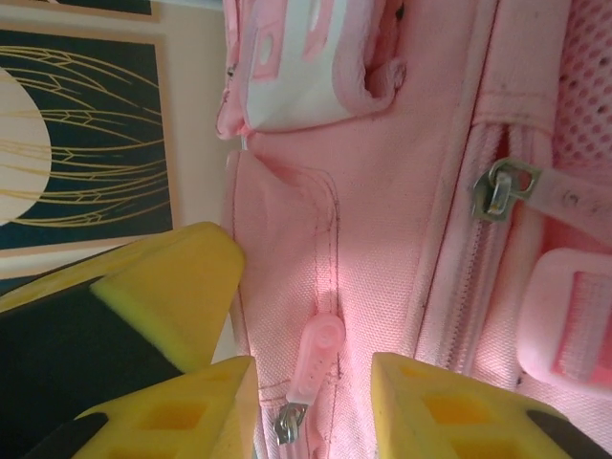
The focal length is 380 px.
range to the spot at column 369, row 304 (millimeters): 123
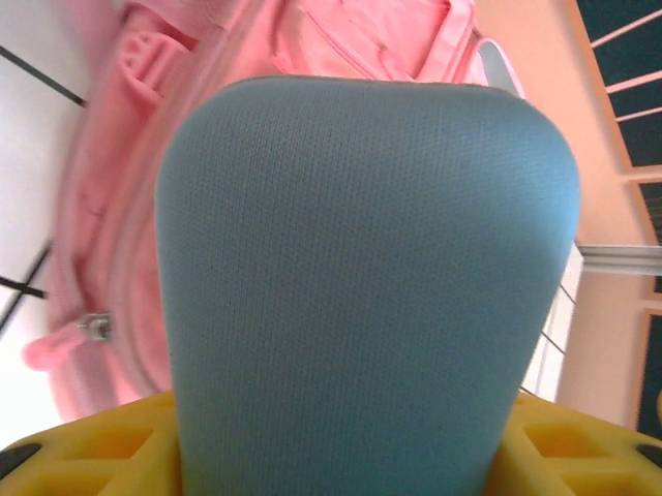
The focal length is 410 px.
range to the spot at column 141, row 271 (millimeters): 177
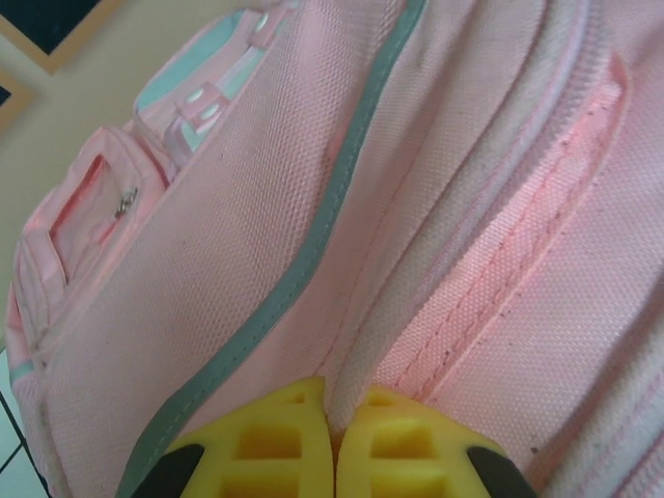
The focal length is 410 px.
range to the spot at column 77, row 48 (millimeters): 349
